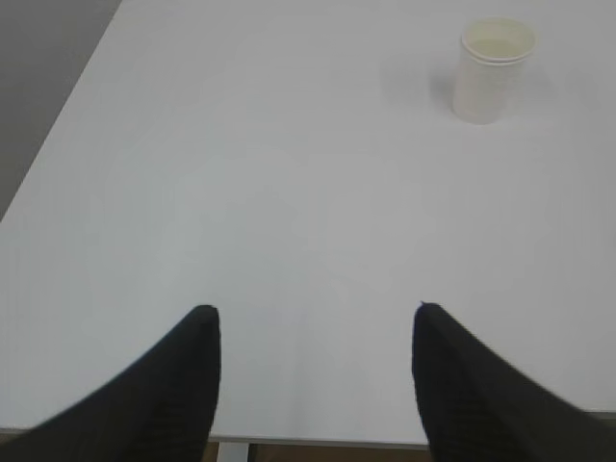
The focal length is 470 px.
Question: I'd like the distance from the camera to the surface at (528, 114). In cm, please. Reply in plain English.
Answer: That's 50.5 cm.

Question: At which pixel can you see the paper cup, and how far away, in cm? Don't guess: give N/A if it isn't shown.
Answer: (493, 70), 43.8 cm

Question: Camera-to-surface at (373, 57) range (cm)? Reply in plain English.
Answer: Somewhere near 57.9 cm.

